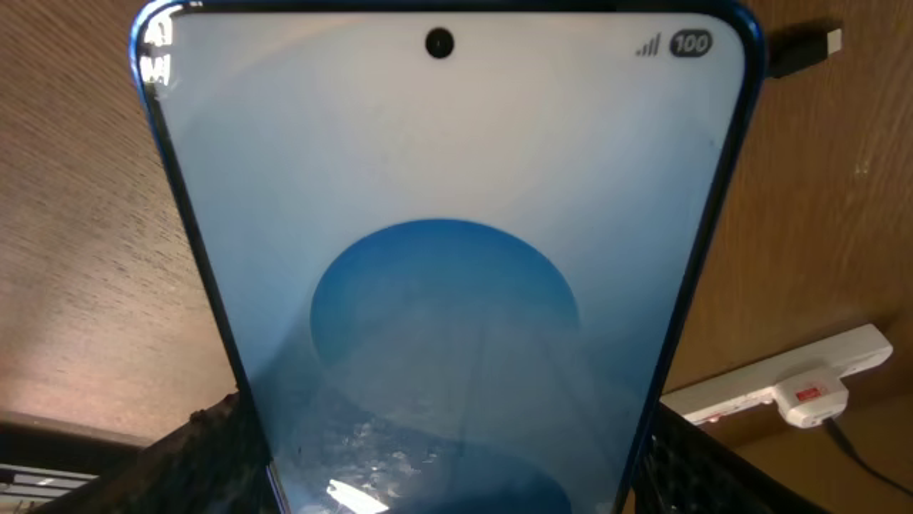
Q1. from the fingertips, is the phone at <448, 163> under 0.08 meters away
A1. yes

